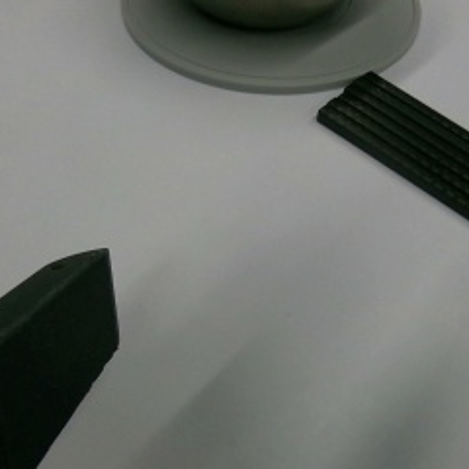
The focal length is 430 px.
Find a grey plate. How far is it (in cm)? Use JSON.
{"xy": [305, 59], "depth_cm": 19.6}
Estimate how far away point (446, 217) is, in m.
0.157
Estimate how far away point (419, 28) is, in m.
0.218
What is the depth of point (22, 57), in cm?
19.6
